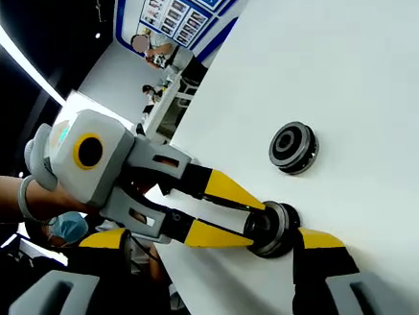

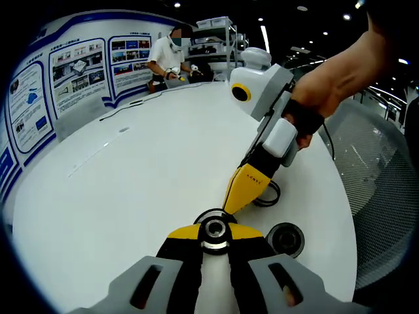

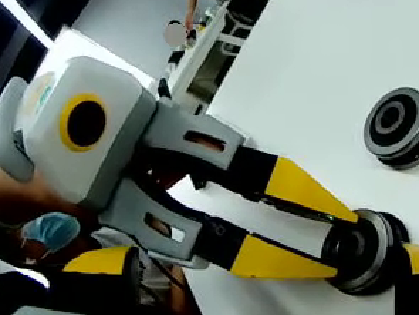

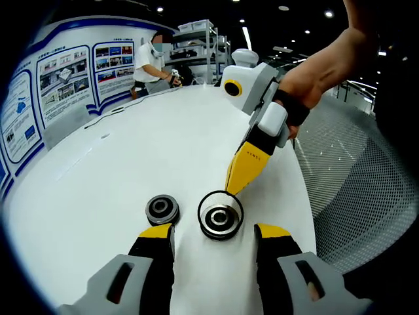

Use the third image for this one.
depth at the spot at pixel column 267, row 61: 42.9 centimetres
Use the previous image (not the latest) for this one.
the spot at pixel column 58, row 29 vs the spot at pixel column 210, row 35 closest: the spot at pixel column 210, row 35
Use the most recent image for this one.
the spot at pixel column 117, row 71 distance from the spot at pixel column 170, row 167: 256.8 centimetres
